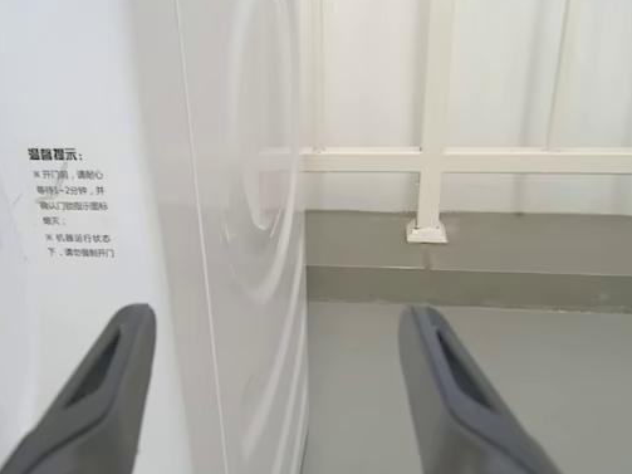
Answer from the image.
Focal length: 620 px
Could you estimate how far the point at [64, 472] is from the camera? [inches] Return JSON.
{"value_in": 2.8}
Estimate depth: the point at [216, 122]. [inches] Return JSON.
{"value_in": 12.7}
Out of the point at [618, 154] and the point at [199, 176], which one is the farther away? Return JSON.
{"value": "point at [618, 154]"}
I want to know how far the point at [64, 472] is from the point at [618, 154]. [inches] Return JSON.
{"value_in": 49.3}
Tell me the distance from the viewpoint to the point at [130, 218]. [inches] Return JSON.
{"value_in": 9.5}
What distance separates the point at [612, 306] from the point at [216, 122]? [inches] Return JSON.
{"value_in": 38.9}
please estimate depth for the point at [612, 306]
[inches] Return JSON.
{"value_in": 43.9}
Give me the range from the camera to the point at [233, 462]. [inches] Return JSON.
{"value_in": 14.6}
